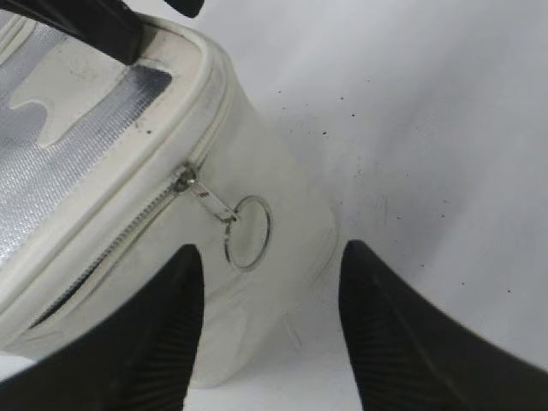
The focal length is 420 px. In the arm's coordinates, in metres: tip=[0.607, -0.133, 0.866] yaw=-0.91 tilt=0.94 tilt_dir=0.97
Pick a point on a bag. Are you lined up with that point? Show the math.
Bag: pixel (135, 162)
Where the gripper would land if it went straight down: (354, 329)
Error right in the image ~ -0.036 m
Error up in the image ~ 0.035 m
Image right, in the arm's axes = (cos(yaw), sin(yaw)) = (cos(-0.91), sin(-0.91)) = (0.614, -0.790)
Image up, in the arm's axes = (-sin(yaw), cos(yaw)) = (0.790, 0.614)
Move = error right * image right + error up * image up = -0.036 * (0.614, -0.790) + 0.035 * (0.790, 0.614) = (0.006, 0.050) m
New position = tip + move = (0.607, -0.133) + (0.006, 0.050) = (0.613, -0.083) m
Distance to move = sqrt(0.006**2 + 0.050**2) = 0.050 m
Lined up (within 0.02 m)? 0.050 >= 0.02, so no
